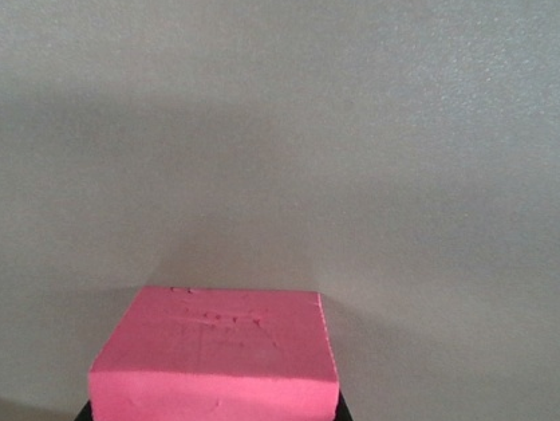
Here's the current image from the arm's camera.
Question: the depth at the hot-pink block @ (215,405)?
Answer: 121 millimeters

Question: the depth at the point at (365,158)?
Answer: 167 millimeters

Question: the depth at the point at (178,77)?
Answer: 161 millimeters

Question: the depth at the point at (78,229)?
Answer: 171 millimeters

Question: the depth at the point at (422,91)?
Answer: 163 millimeters

